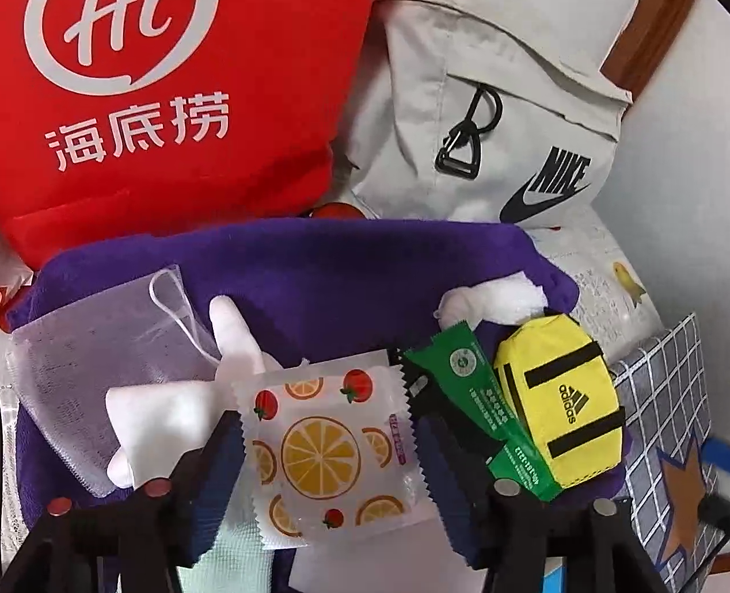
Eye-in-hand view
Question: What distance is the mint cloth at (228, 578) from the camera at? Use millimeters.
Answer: In camera coordinates, the mint cloth at (228, 578) has a depth of 98 mm.

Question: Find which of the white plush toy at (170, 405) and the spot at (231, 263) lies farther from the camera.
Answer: Of the white plush toy at (170, 405) and the spot at (231, 263), the one farther from the camera is the spot at (231, 263).

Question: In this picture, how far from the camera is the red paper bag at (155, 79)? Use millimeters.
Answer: The distance from the camera to the red paper bag at (155, 79) is 113 mm.

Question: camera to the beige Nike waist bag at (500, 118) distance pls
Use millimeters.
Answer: Seen from the camera, the beige Nike waist bag at (500, 118) lies at a depth of 196 mm.

